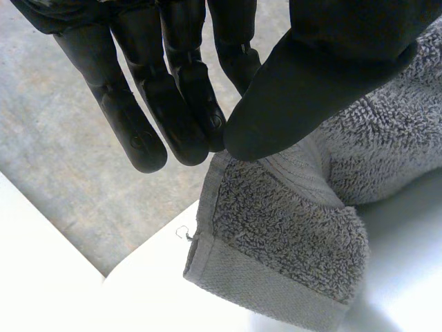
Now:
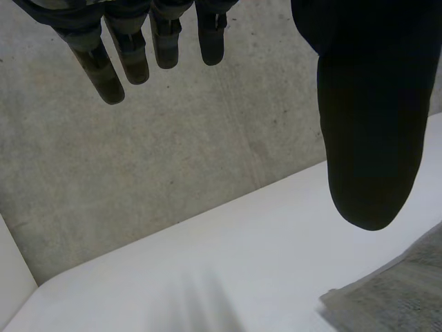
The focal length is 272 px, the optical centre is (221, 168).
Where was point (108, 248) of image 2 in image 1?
[157, 226]
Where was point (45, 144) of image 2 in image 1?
[65, 141]
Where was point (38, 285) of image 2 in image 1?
[105, 276]
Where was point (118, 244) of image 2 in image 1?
[166, 220]
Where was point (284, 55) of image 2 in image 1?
out of view
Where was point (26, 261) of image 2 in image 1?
[87, 258]
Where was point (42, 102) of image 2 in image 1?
[47, 99]
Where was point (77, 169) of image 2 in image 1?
[103, 157]
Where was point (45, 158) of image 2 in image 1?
[70, 155]
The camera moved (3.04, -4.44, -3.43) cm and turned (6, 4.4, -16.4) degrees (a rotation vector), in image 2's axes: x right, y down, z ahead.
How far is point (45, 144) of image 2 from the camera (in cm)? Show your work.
In image 1: (65, 141)
Lens distortion: small
Corrected for the turn = (65, 141) rotated by (-6, -4.4, 16.4) degrees = (49, 121)
Disparity in y = 121 - 144 = -23 px
Pixels from centre = 121 - 168 = -47 px
Depth = (focal length · move down - pixels from centre · move ahead) / disparity = (272 · (-4.44) - (-47) · (-3.43)) / (-23) = (-1207.68 - 161.21) / (-23) = -1368.89 / (-23) = 59.5 cm
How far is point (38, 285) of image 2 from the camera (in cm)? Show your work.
In image 1: (105, 276)
Lens distortion: small
Corrected for the turn = (105, 276) rotated by (-6, -4.4, 16.4) degrees = (41, 271)
Disparity in y = 271 - 285 = -14 px
Pixels from centre = 271 - 168 = 103 px
Depth = (focal length · move down - pixels from centre · move ahead) / disparity = (272 · (-4.44) - 103 · (-3.43)) / (-14) = (-1207.68 - (-353.29)) / (-14) = -854.39 / (-14) = 61.0 cm
